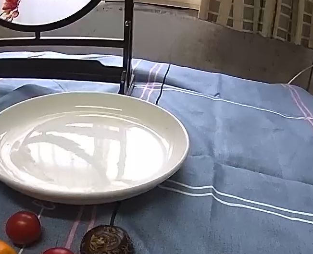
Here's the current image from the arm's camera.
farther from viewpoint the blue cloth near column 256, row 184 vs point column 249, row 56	point column 249, row 56
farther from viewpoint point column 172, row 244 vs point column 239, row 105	point column 239, row 105
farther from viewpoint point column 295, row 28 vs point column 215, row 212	point column 295, row 28
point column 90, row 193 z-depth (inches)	9.6
